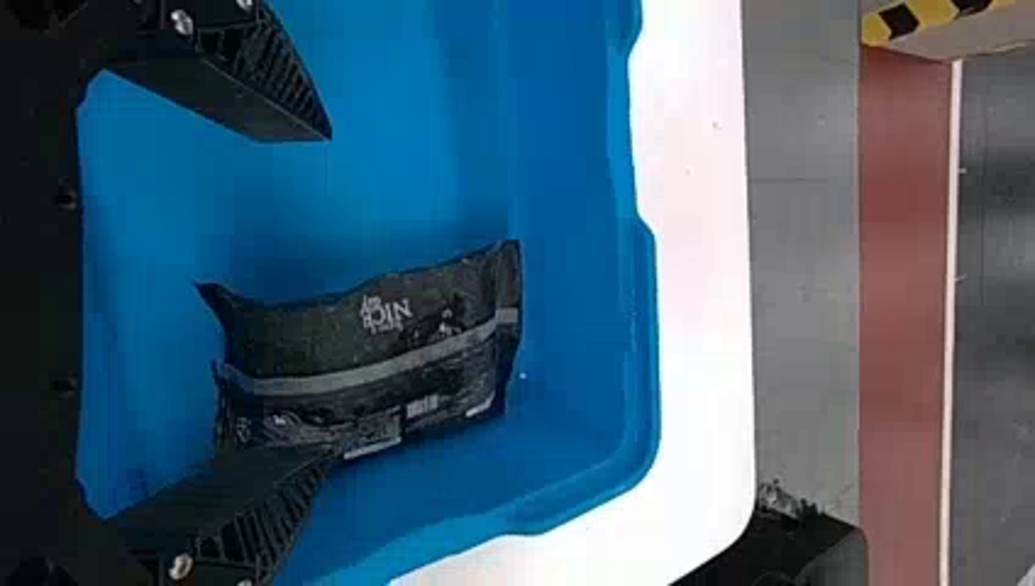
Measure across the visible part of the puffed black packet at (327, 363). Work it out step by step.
Actual span ≈ 13.7 cm
Edges: (214, 380), (519, 337)
Span in pixels = √((519 − 214)² + (380 − 337)²) = 308 px
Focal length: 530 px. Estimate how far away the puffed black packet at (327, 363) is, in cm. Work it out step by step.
Distance from the camera = focal length × actual span / span in pixels = 530 × 13.7 / 308 = 23.6 cm
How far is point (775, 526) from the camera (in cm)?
147.4
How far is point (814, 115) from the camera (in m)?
1.797
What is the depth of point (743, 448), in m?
0.432
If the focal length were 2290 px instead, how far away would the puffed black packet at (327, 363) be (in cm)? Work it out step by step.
Distance from the camera = focal length × actual span / span in pixels = 2290 × 13.7 / 308 = 101.9 cm
